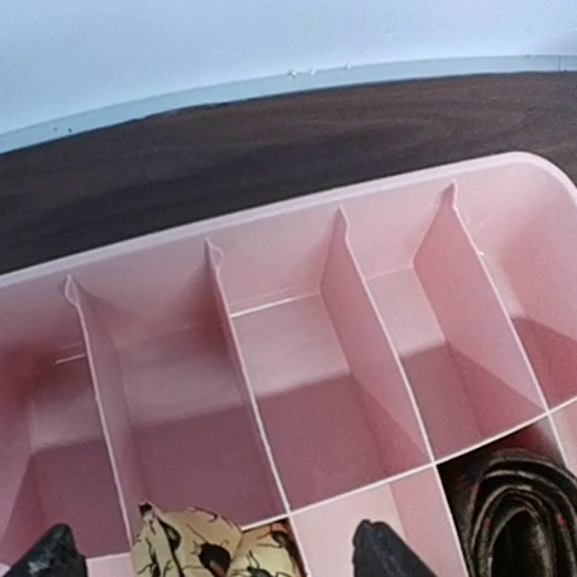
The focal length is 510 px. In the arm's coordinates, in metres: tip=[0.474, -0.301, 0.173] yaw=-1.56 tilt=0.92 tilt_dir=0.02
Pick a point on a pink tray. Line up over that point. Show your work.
Pink tray: pixel (301, 360)
Going straight down, the gripper lands at: (225, 544)
Offset right in the image ≈ 0.038 m
Offset up in the image ≈ 0.091 m
Image right, in the arm's axes = (cos(yaw), sin(yaw)) = (cos(-1.56), sin(-1.56)) = (0.011, -1.000)
Image up, in the arm's axes = (-sin(yaw), cos(yaw)) = (1.000, 0.011)
Move = offset right × image right + offset up × image up = 0.038 × (0.011, -1.000) + 0.091 × (1.000, 0.011) = (0.091, -0.037) m
Target = tip + move = (0.474, -0.301) + (0.091, -0.037) = (0.565, -0.338) m
Distance to move = √(0.091² + (-0.037)²) = 0.098 m
Lined up before moving (within 0.02 m)? 0.098 ≥ 0.02, so no
